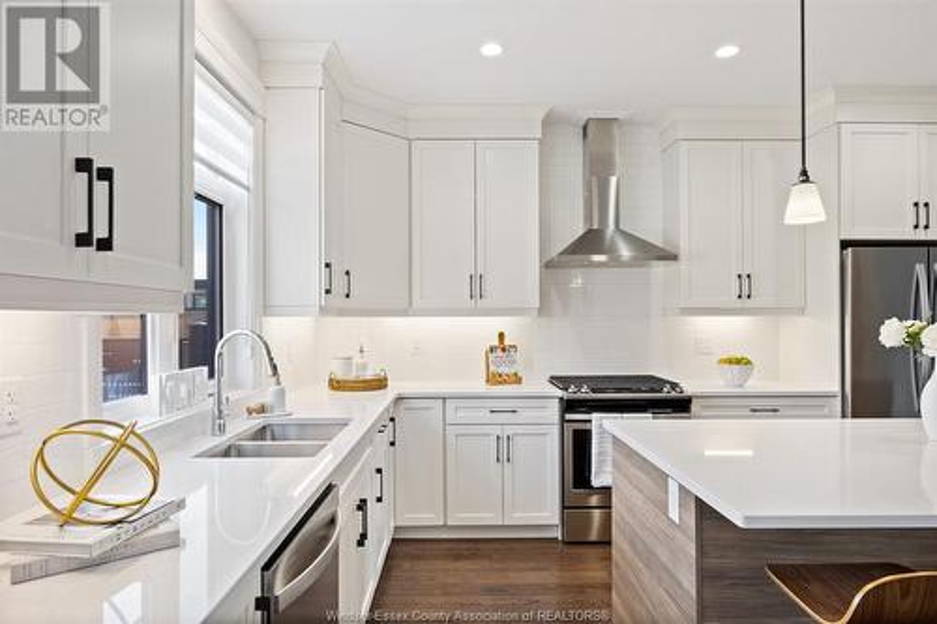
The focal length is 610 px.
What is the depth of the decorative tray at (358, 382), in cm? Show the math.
Edge pixels: (327, 383), (388, 380)
True size ≈ 36.9 cm
Apparent size = sqrt((388 - 327)^2 + (383 - 380)^2) = 61 px
Distance from the camera = focal length * true size / apparent size = 610 * 36.9 / 61 = 369.0 cm
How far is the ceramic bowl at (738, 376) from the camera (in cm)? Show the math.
Edge pixels: (718, 368), (754, 369)
True size ≈ 22.8 cm
Apparent size = sqrt((754 - 718)^2 + (369 - 368)^2) = 36 px
Distance from the camera = focal length * true size / apparent size = 610 * 22.8 / 36 = 386.3 cm
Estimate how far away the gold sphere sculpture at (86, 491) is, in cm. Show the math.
Edge pixels: (29, 472), (160, 472)
True size ≈ 26.4 cm
Apparent size = 160 - 29 = 131 px
Distance from the camera = focal length * true size / apparent size = 610 * 26.4 / 131 = 122.9 cm
